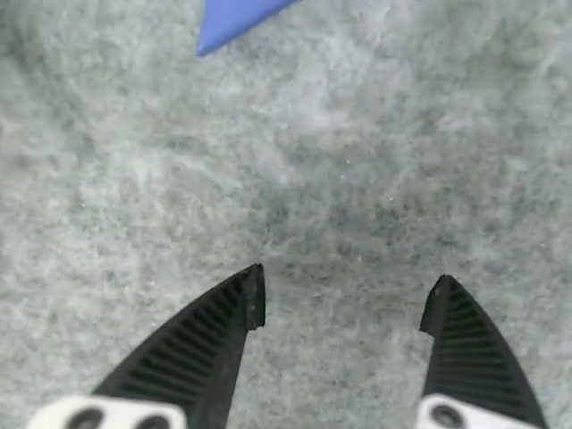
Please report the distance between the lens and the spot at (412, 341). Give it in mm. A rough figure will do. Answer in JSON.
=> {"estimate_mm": 133}
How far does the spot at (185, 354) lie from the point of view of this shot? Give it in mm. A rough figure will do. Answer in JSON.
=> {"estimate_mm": 90}
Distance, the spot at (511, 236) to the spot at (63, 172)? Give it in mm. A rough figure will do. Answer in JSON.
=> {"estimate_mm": 137}
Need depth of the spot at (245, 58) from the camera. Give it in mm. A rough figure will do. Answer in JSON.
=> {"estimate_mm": 114}
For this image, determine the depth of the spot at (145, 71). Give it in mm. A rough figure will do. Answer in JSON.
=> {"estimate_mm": 113}
